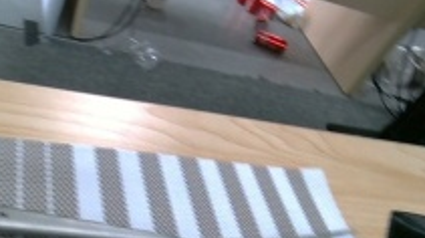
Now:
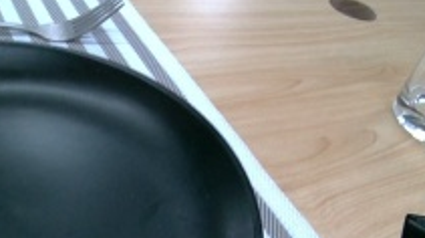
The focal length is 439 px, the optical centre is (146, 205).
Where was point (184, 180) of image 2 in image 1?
out of view
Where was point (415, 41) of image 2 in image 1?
out of view
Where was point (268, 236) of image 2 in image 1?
out of view
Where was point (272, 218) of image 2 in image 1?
out of view
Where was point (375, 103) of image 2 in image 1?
out of view
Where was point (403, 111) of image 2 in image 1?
out of view
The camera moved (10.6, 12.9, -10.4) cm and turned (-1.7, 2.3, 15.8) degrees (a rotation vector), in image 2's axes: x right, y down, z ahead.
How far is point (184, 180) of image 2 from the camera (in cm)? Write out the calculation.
Same point in image 1: out of view, so can't triangulate
Estimated depth: about 21.6 cm
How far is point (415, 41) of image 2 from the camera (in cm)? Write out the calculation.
Same point in image 1: out of view, so can't triangulate
Estimated depth: about 40.9 cm
